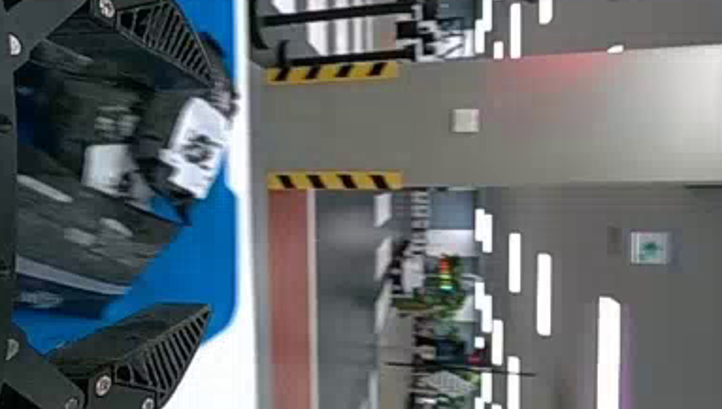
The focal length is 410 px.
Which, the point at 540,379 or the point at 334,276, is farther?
the point at 540,379

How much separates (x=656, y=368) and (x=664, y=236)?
43.25 inches

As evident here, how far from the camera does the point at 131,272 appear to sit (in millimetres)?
278

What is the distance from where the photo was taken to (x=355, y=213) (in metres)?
5.241

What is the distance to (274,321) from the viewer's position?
272.3cm

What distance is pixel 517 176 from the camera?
2179 mm

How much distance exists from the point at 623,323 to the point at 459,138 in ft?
9.296

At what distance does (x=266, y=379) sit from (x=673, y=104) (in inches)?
106.77

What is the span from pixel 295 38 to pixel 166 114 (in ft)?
9.617

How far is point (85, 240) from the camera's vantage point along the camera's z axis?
0.784 ft

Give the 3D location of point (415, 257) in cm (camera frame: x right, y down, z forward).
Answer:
(125.6, 121.2, 941.8)

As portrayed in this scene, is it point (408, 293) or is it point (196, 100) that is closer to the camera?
point (196, 100)

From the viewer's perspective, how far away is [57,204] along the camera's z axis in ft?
0.719

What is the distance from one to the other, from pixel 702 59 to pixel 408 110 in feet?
4.815

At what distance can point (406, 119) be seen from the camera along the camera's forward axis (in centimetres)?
228.2

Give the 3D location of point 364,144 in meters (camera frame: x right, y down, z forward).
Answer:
(0.022, -0.346, 2.330)

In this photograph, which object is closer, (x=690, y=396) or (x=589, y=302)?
(x=690, y=396)

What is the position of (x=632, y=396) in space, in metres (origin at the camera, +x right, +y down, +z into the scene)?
(2.378, 1.687, 3.582)

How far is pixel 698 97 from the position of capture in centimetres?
200.5

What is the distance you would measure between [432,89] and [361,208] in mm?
3464

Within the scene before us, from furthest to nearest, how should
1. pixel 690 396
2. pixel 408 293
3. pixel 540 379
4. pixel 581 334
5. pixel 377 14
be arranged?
pixel 408 293 → pixel 540 379 → pixel 581 334 → pixel 690 396 → pixel 377 14

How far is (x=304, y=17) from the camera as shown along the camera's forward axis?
2.321m

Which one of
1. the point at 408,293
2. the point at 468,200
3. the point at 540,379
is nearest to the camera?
the point at 540,379
